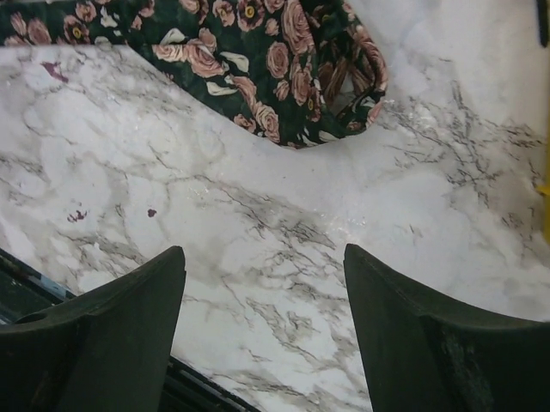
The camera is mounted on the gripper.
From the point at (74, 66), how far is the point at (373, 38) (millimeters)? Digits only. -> 246
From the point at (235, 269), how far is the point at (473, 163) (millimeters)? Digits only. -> 218
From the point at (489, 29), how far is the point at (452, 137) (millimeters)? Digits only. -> 73
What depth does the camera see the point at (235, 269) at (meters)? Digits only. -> 0.317
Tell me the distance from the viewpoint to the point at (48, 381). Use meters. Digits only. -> 0.061
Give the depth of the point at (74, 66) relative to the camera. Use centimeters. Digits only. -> 28.5
